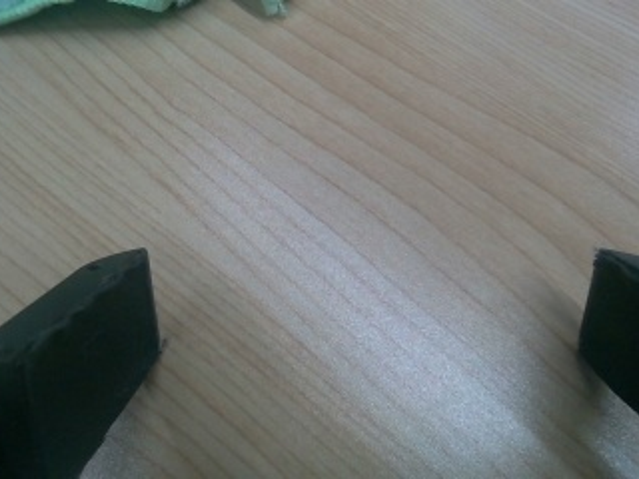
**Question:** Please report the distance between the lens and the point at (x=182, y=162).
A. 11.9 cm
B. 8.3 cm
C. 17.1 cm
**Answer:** A

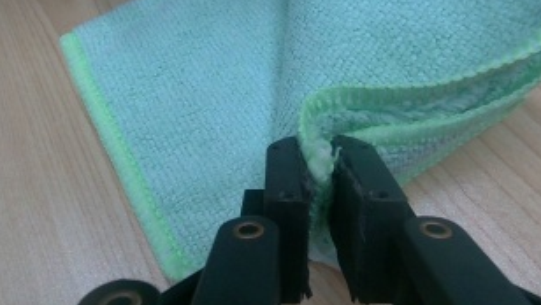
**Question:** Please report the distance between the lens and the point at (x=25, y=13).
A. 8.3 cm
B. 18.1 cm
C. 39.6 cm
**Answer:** B

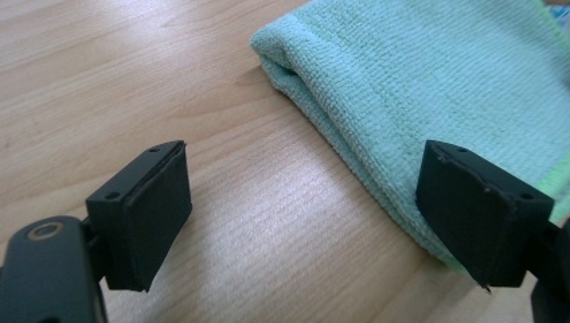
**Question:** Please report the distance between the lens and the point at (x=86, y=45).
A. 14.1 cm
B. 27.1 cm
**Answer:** A

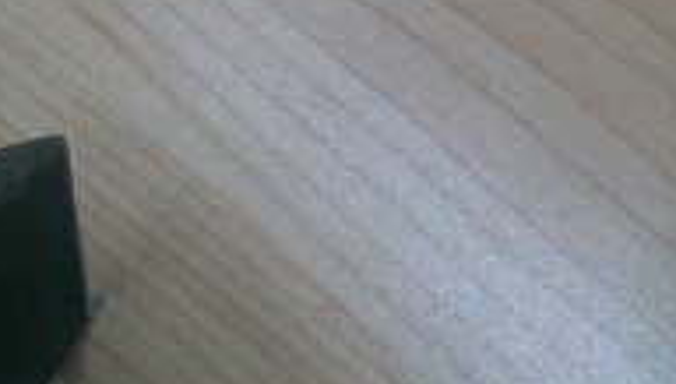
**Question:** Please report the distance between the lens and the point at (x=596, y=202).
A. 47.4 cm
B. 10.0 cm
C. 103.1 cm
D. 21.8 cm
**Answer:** B

